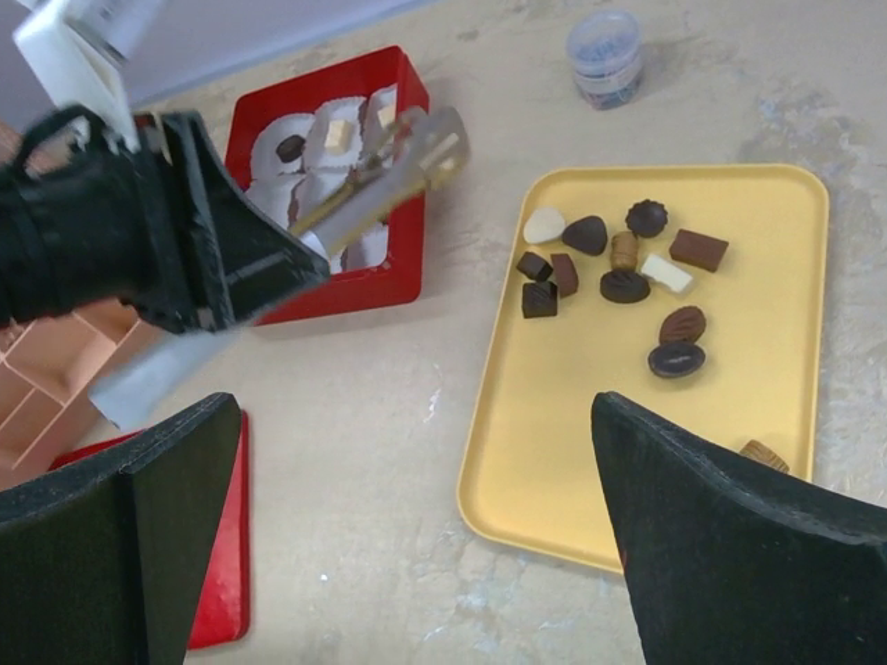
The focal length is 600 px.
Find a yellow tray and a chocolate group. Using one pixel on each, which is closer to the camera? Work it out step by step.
Yellow tray: at (561, 359), depth: about 45.9 cm
Chocolate group: at (675, 359), depth: about 40.6 cm
Compare the depths: 40.6 < 45.9
Answer: chocolate group
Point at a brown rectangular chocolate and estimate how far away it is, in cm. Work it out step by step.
Pixel: (696, 250)
Edges: (673, 242), (722, 257)
Size in the image = sqrt((722 - 673)^2 + (257 - 242)^2) = 51 px
Actual size: about 3.5 cm
Distance = focal length * actual size / size in the image = 600 * 3.5 / 51 = 41.2 cm
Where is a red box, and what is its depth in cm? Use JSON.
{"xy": [373, 287], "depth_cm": 50.7}
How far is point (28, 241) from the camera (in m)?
0.23
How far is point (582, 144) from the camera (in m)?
0.52
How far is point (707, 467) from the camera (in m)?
0.09
